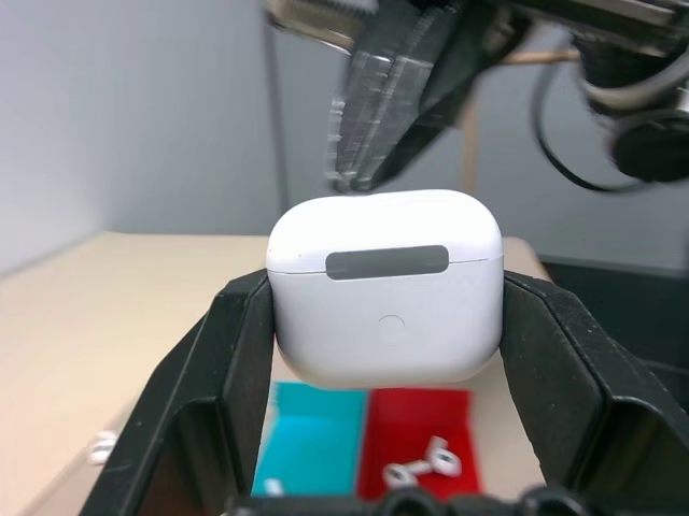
The camera depth at the white case at pixel (384,284) is 9 cm.
The spot at (390,89) lies at a distance from the white case at pixel (384,284) of about 4 cm.
Given the spot at (571,377) and the spot at (501,33), the farther one from the lens is the spot at (501,33).
